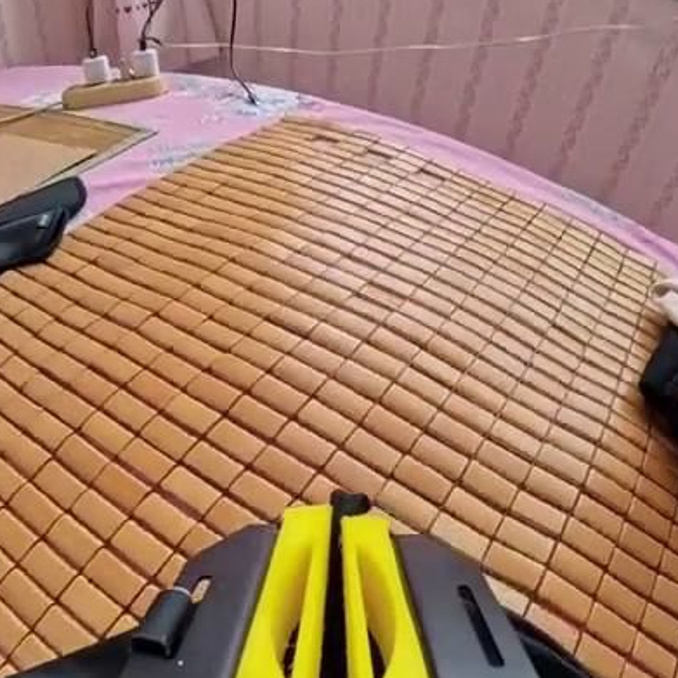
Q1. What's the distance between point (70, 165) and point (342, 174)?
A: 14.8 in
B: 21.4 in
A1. A

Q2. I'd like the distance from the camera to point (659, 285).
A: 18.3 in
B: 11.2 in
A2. A

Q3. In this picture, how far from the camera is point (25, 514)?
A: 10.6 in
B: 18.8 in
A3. A

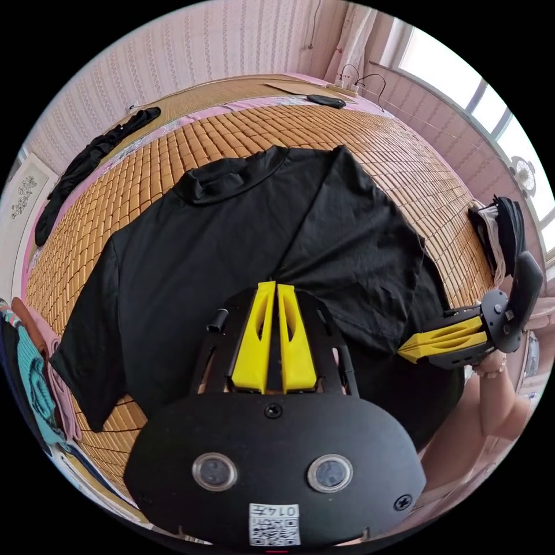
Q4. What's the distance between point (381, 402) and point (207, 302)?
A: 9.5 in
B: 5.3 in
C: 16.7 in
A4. A

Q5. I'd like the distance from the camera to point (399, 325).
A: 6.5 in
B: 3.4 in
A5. A

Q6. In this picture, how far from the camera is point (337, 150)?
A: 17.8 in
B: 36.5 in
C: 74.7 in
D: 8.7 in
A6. D

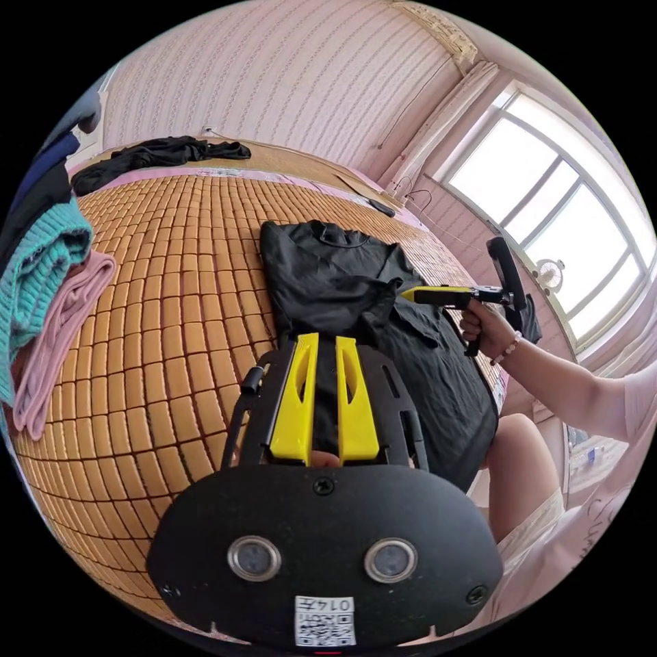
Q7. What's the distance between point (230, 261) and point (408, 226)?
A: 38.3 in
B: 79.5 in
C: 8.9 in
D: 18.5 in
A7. A

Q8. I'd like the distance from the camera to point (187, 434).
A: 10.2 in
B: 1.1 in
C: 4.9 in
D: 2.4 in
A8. C

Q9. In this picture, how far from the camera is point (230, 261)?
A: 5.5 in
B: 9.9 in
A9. B

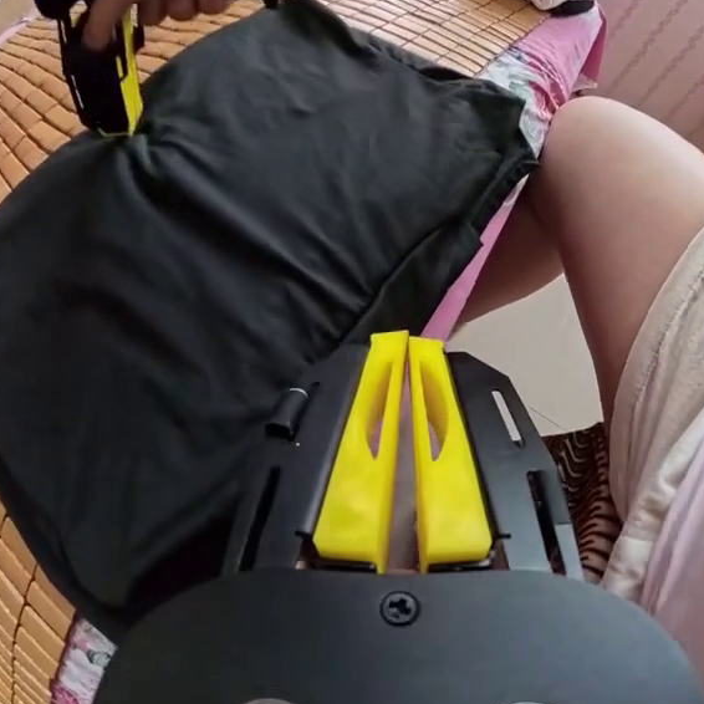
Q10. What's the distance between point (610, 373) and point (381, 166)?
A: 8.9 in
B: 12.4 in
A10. A

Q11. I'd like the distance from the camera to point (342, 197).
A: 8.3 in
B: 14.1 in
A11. A

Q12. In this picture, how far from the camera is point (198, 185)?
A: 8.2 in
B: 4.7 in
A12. A

